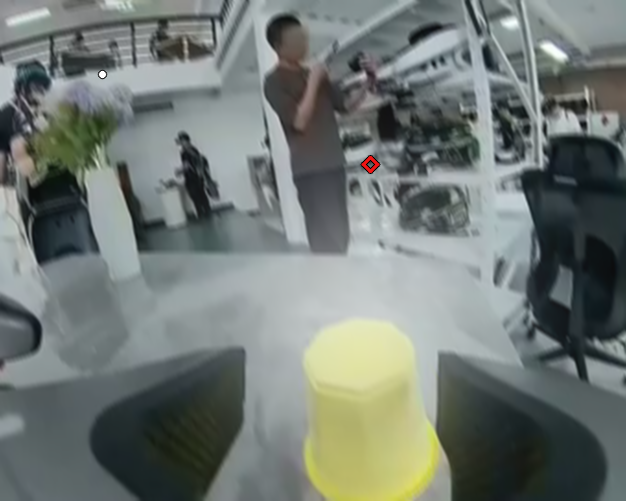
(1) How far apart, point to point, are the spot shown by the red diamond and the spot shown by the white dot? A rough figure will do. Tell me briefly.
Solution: That's roughly 460 cm.
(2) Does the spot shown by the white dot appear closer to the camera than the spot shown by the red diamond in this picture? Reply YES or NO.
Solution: NO
